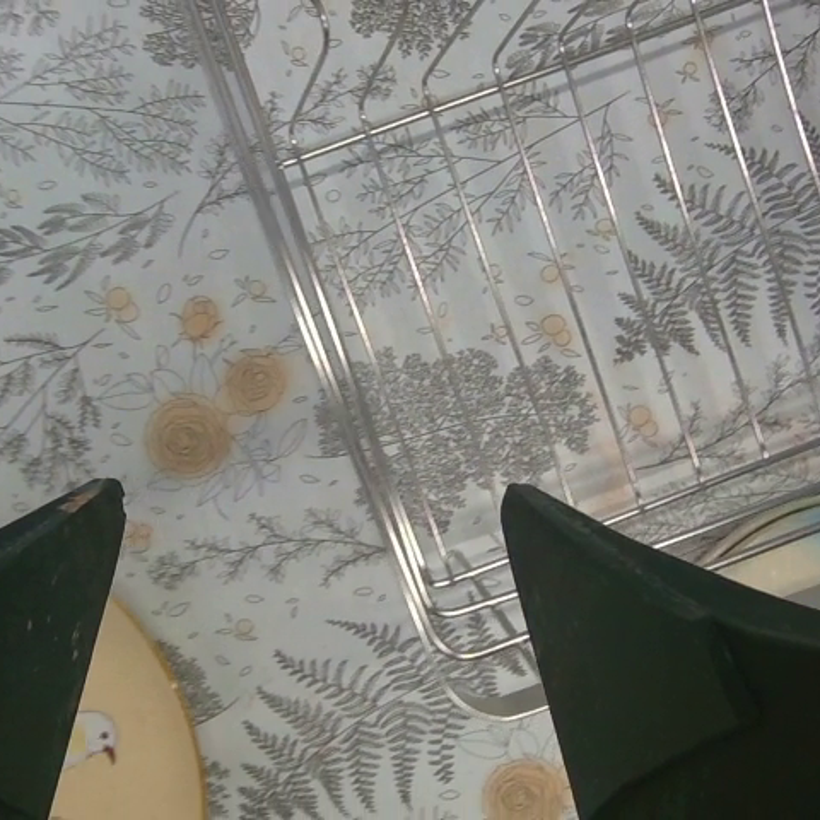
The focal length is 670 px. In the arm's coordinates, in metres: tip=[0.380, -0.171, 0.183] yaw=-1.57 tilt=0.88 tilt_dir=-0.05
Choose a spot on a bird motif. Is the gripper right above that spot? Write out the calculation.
Bird motif: at (94, 735)
Where the gripper would land: (298, 456)
Error right in the image ≈ -0.094 m
Error up in the image ≈ -0.129 m
Image right, in the arm's axes = (cos(yaw), sin(yaw)) = (cos(-1.57), sin(-1.57)) = (0.001, -1.000)
Image up, in the arm's axes = (-sin(yaw), cos(yaw)) = (1.000, 0.001)
Move = error right * image right + error up * image up = -0.094 * (0.001, -1.000) + (-0.129) * (1.000, 0.001) = (-0.129, 0.094) m
New position = tip + move = (0.380, -0.171) + (-0.129, 0.094) = (0.251, -0.077) m
Distance to move = sqrt((-0.129)^2 + 0.094^2) = 0.160 m
Lined up (within 0.02 m)? 0.160 >= 0.02, so no
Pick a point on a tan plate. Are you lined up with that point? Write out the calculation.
Tan plate: at (132, 755)
Where the gripper would land: (298, 456)
Error right in the image ≈ -0.077 m
Error up in the image ≈ -0.138 m
Image right, in the arm's axes = (cos(yaw), sin(yaw)) = (cos(-1.57), sin(-1.57)) = (0.001, -1.000)
Image up, in the arm's axes = (-sin(yaw), cos(yaw)) = (1.000, 0.001)
Move = error right * image right + error up * image up = -0.077 * (0.001, -1.000) + (-0.138) * (1.000, 0.001) = (-0.138, 0.077) m
New position = tip + move = (0.380, -0.171) + (-0.138, 0.077) = (0.242, -0.094) m
Distance to move = sqrt((-0.138)^2 + 0.077^2) = 0.158 m
Lined up (within 0.02 m)? 0.158 >= 0.02, so no
